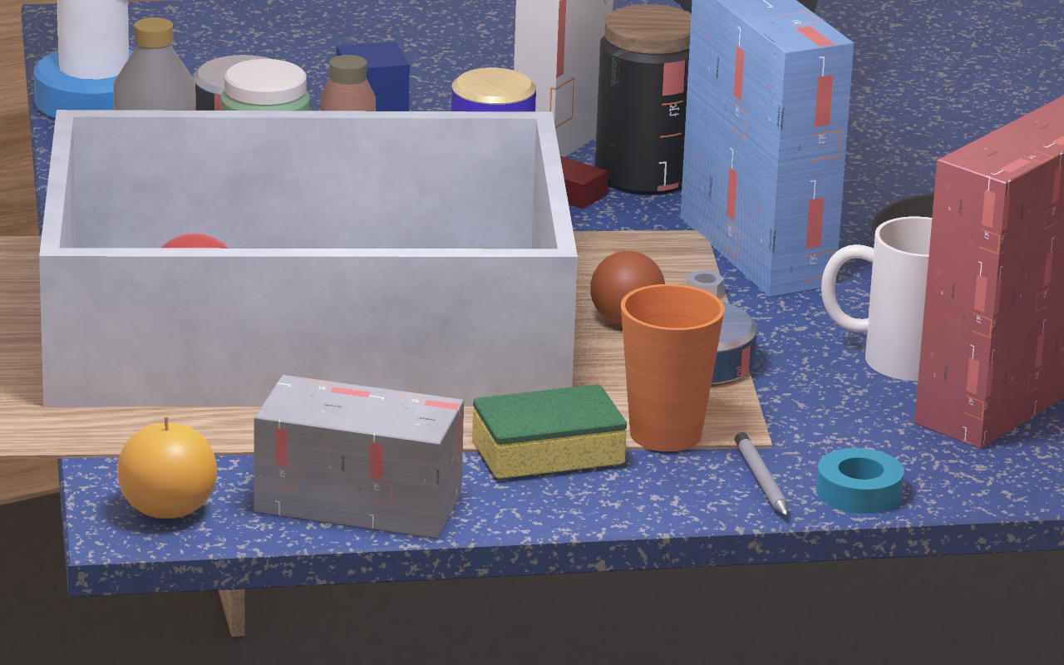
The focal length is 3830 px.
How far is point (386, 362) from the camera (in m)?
2.747
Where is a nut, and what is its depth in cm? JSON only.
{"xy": [707, 282], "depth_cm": 295.1}
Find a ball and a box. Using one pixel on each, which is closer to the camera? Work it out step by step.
Ball: at (621, 281), depth ~ 285.9 cm
Box: at (358, 455), depth ~ 258.4 cm
Comparison: 258.4 < 285.9
Answer: box
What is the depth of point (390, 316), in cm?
273.1
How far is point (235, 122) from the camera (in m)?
2.924
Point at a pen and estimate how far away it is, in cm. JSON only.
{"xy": [761, 472], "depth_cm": 267.2}
